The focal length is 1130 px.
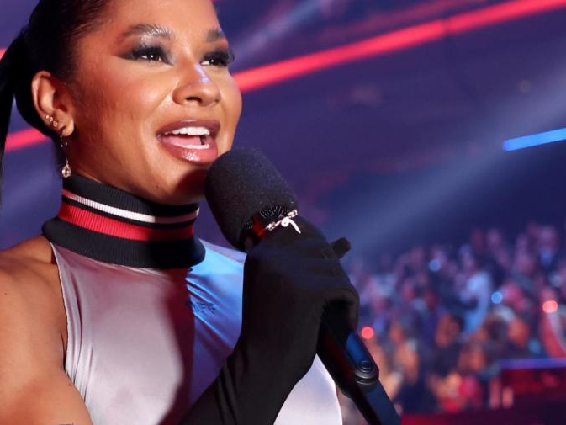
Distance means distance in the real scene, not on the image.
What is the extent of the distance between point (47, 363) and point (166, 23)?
0.44m

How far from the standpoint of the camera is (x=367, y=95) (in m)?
11.6

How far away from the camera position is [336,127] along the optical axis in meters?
12.4

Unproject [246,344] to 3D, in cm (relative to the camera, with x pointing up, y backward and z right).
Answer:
(-12, -106, -3)

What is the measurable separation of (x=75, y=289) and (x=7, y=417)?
0.23m

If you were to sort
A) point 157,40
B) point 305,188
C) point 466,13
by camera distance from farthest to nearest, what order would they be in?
point 305,188, point 466,13, point 157,40

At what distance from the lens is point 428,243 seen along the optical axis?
13586 millimetres

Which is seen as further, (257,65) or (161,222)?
(257,65)

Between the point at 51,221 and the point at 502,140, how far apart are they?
11120mm

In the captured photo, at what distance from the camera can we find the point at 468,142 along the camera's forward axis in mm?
12073

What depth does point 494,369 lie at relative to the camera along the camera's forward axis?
6502 mm

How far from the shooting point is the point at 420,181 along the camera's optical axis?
13.3 meters

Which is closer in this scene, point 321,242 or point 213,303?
point 321,242

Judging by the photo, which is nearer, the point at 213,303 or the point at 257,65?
the point at 213,303

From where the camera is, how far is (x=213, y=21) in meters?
1.40

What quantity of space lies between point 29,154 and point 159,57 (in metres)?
12.4

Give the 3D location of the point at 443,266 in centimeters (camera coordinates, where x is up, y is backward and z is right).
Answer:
(-48, -998, 143)

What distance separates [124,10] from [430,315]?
7093 mm

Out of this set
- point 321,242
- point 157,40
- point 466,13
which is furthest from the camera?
point 466,13

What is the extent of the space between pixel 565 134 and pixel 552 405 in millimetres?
8370

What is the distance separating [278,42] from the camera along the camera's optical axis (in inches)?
440

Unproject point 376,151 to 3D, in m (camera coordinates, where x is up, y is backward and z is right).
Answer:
(0.70, -12.96, 1.07)

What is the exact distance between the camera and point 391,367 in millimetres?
7026
